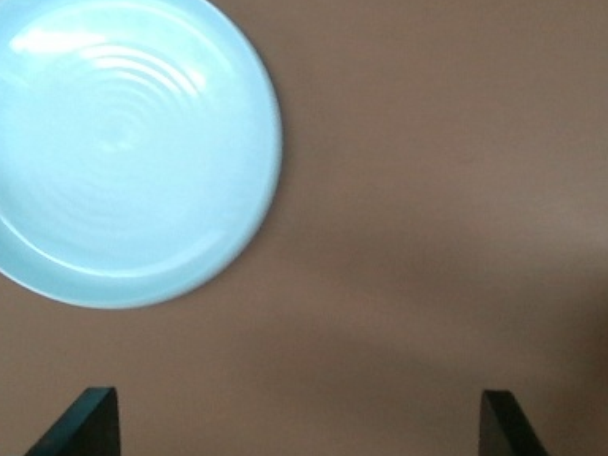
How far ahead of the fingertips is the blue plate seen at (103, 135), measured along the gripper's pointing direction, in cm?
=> 18.9 cm
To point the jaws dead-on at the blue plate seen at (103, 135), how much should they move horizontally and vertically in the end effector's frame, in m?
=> 0.122 m to the left; 0.078 m up
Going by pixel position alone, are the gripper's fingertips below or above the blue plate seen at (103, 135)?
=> below
